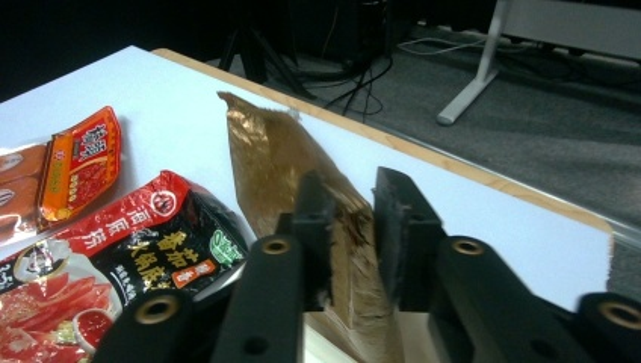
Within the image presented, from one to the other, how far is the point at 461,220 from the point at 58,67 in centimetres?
126.9

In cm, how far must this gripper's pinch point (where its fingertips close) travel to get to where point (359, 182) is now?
23.8

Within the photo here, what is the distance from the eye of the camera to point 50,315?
247 millimetres

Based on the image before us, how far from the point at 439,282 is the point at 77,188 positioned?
41.3 cm

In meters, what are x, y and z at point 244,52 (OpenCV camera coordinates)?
(-0.360, -0.625, 1.574)

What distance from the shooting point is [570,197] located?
1063 millimetres

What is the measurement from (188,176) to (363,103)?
1.253 m

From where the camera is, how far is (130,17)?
1.183 metres

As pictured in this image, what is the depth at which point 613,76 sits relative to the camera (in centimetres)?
148.9

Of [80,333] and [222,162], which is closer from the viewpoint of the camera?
[80,333]

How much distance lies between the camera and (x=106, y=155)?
15.48 inches

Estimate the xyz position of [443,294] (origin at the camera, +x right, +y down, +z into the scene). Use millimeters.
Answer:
(26, 24, 69)

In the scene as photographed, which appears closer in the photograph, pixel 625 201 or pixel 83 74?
pixel 83 74

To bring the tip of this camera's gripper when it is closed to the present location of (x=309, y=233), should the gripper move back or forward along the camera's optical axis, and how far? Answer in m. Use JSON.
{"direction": "back", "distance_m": 0.036}

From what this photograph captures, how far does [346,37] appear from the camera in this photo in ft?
4.938

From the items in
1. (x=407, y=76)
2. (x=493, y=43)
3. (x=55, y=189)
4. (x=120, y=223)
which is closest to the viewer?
(x=120, y=223)

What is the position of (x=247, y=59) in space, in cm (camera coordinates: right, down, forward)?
(-35.0, -59.7, 159.7)

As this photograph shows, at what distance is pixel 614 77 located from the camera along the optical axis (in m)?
1.477

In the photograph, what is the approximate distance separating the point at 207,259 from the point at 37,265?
146 mm

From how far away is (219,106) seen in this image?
47.2 cm

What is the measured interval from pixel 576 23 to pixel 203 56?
1518 millimetres

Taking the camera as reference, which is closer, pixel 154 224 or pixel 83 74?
pixel 154 224

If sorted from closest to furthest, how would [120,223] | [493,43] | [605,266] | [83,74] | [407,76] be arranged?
[605,266], [120,223], [83,74], [493,43], [407,76]

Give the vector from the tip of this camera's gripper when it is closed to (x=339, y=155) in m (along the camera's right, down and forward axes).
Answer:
(0.015, -0.040, 0.269)

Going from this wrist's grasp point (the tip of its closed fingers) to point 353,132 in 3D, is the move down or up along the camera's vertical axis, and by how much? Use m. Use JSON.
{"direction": "up", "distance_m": 0.070}

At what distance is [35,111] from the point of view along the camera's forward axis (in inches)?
19.80

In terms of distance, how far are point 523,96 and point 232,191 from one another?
153.8 cm
